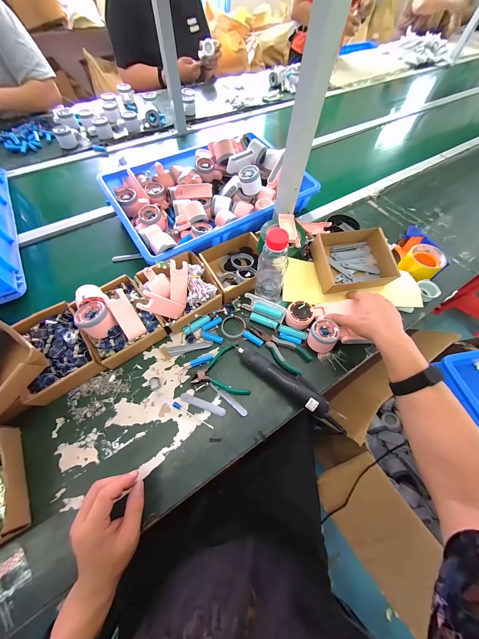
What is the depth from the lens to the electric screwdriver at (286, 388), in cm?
45.3
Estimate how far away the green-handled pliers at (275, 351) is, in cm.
49.7
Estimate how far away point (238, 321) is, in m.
0.520
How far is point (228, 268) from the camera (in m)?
0.556
